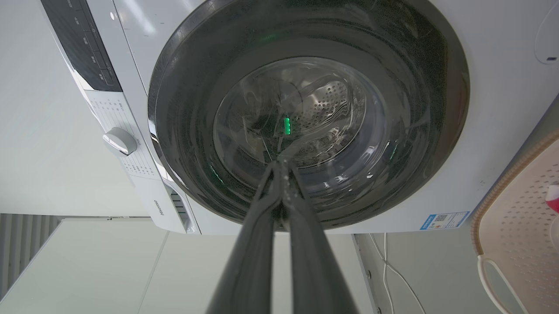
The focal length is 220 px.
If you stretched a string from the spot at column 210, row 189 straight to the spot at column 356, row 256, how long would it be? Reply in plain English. My estimate is 123.2 cm.
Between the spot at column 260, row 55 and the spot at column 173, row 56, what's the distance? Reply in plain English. That's roughly 11.3 cm.
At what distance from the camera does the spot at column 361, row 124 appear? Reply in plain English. About 37.6 cm.
